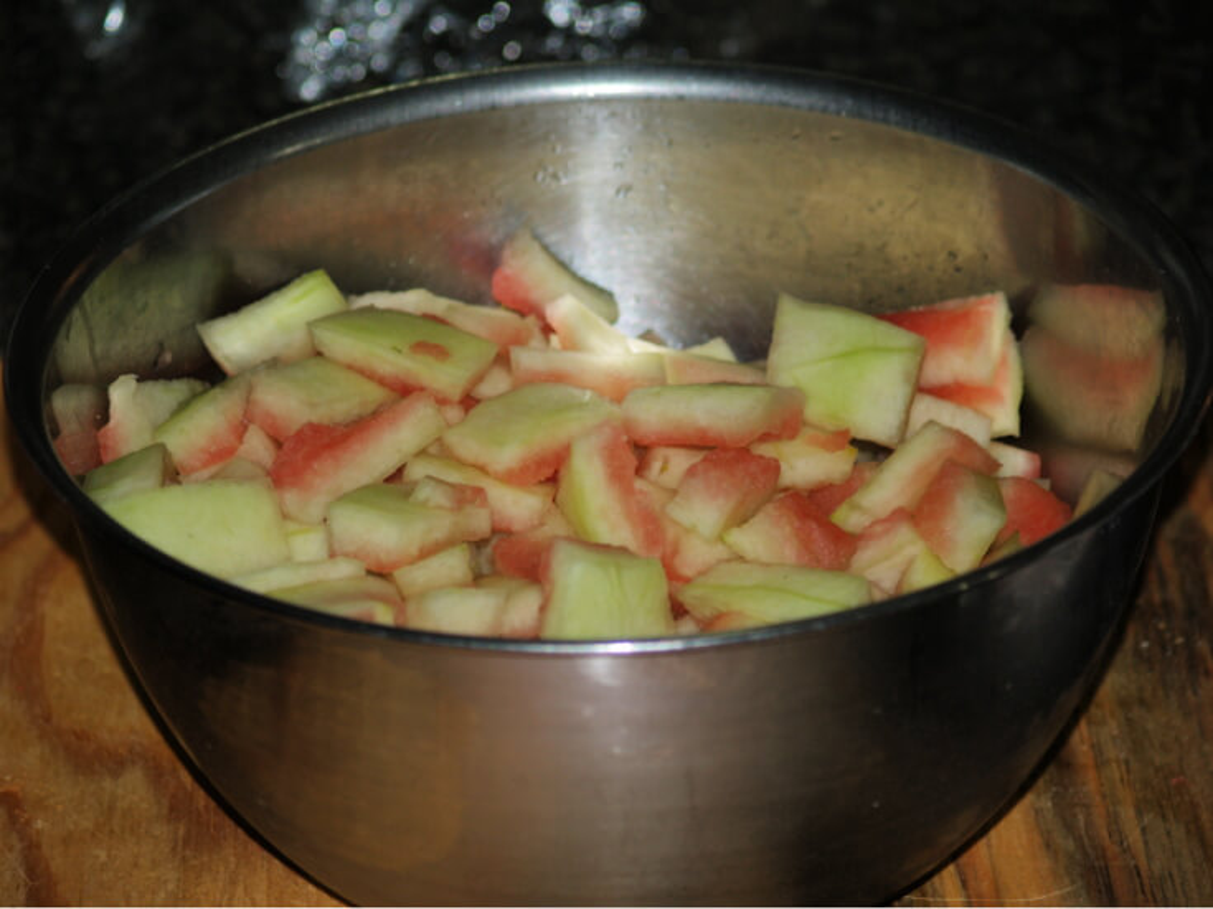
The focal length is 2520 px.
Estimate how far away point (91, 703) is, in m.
0.591
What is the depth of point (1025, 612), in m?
0.485
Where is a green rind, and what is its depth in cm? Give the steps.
Location: (208, 523)
Endpoints: (103, 507), (286, 536)
Size in the image = √((286 − 103)² + (536 − 507)²) = 185 px
Physical size ≈ 4.0 cm
Distance from the camera = focal length × physical size / size in the image = 2520 × 4.0 / 185 = 54.5 cm
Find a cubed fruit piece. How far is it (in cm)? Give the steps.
Location: (771, 593)
Endpoints: (679, 594), (870, 591)
Size in the image = √((870 − 679)² + (594 − 591)²) = 191 px
Physical size ≈ 3.9 cm
Distance from the camera = focal length × physical size / size in the image = 2520 × 3.9 / 191 = 51.5 cm
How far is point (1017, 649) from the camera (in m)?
0.490
